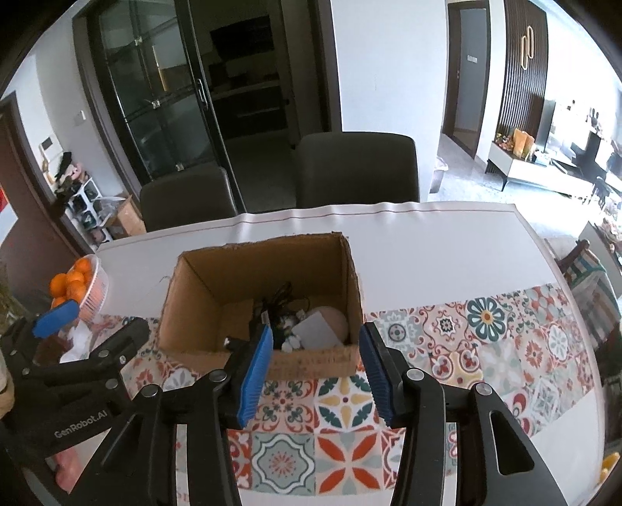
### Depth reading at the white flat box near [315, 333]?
About 12.6 inches from the camera.

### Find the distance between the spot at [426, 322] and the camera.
Close to 14.5 inches.

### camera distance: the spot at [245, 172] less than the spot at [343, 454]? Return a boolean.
false

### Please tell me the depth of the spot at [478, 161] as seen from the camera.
83.8 inches.

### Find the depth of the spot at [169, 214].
About 25.3 inches from the camera.

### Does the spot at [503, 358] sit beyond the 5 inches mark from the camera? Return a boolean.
true

